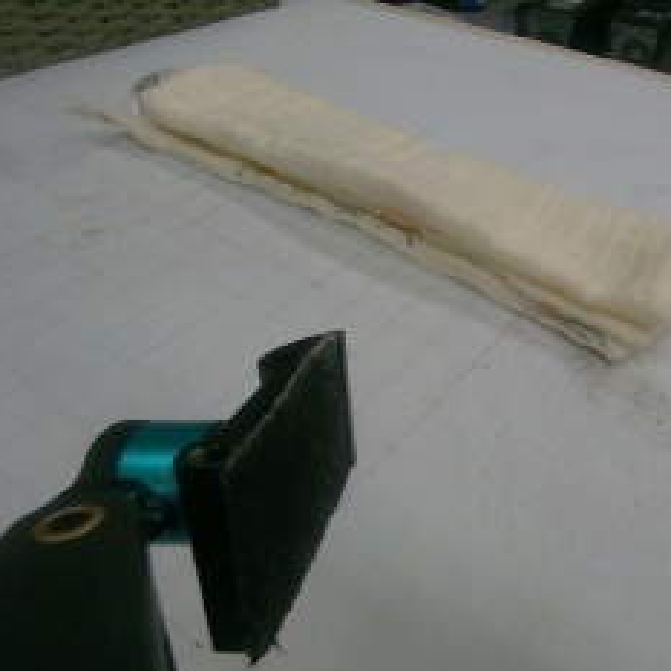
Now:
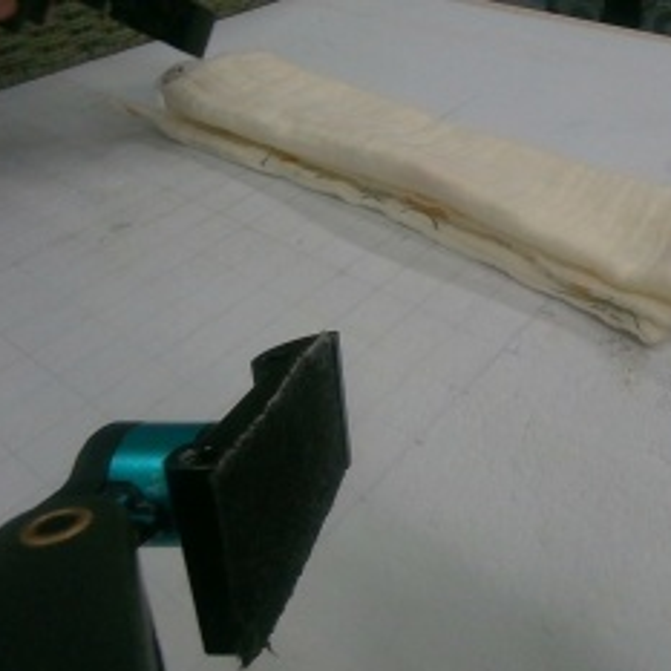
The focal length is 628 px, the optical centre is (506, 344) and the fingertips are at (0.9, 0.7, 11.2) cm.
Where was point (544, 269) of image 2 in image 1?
[515, 288]
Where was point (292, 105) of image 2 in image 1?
[269, 118]
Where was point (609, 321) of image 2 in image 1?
[575, 338]
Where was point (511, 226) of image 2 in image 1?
[483, 245]
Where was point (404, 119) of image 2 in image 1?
[380, 137]
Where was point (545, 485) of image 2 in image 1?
[513, 493]
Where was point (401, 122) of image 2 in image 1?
[378, 139]
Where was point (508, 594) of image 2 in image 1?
[477, 597]
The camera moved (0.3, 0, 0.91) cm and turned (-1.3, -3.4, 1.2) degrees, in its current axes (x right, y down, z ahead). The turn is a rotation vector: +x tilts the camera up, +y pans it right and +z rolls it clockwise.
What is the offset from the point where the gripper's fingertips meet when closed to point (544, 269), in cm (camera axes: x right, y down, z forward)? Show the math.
In image 1: (515, 288)
Lens distortion: small
Without the rotation = (515, 288) rotated by (1.3, 3.4, -1.2) degrees = (551, 273)
Parallax in x = 551 - 544 = 7 px, too small to triangulate
Estimated depth: about 23.6 cm
Right of the camera = (x - centre x) * depth / focal length = (544 - 506) * 23.6 / 628 = 1.4 cm
Down from the camera = (y - centre y) * depth / focal length = (269 - 344) * 23.6 / 628 = -2.8 cm
Offset = (right, down, depth) - fingertips = (1.4, -2.8, 23.6) - (0.9, 0.7, 11.2) = (0.5, -3.5, 12.4) cm
Would the fingertips close on that exact spot? no
